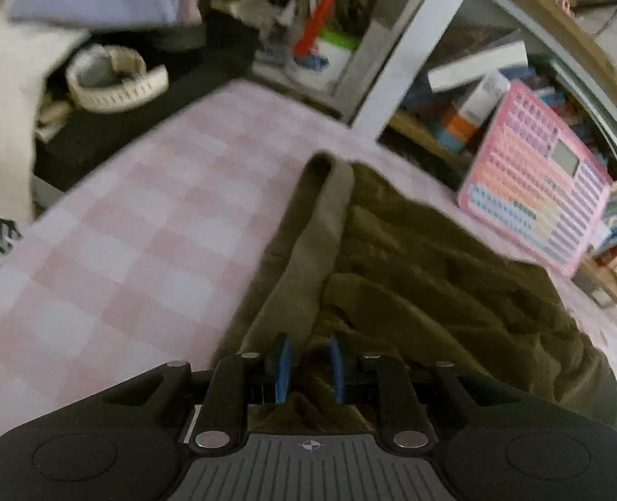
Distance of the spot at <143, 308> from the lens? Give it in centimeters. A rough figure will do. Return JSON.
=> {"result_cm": 17}
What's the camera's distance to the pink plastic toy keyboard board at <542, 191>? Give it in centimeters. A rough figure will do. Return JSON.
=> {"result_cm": 43}
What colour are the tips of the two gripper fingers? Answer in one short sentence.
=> The tips of the gripper fingers are blue.
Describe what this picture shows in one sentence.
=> A black gripper faces a crumpled dark olive-brown cloth lying on a checked surface, with a pink board and cluttered shelves in the background.
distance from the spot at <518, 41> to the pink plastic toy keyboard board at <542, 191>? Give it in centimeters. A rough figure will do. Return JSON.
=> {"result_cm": 23}
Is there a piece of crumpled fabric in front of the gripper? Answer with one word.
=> Yes
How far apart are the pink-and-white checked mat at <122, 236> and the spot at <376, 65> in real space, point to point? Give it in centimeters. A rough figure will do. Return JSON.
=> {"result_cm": 41}
